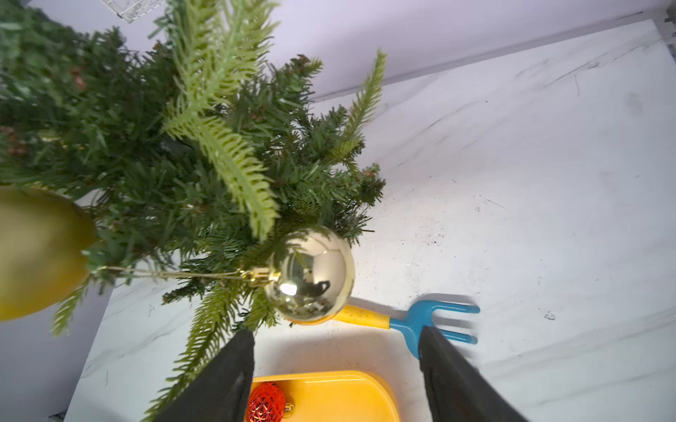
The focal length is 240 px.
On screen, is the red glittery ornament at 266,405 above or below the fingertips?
below
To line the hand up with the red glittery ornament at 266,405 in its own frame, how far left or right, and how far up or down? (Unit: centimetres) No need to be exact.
10 left, then 31 down
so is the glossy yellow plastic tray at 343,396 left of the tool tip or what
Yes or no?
no
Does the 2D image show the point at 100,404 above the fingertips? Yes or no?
no
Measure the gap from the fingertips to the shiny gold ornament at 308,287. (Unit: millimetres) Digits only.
45
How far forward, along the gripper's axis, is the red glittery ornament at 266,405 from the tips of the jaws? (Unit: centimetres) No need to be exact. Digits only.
13
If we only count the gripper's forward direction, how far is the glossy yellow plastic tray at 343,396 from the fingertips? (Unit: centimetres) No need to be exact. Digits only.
13
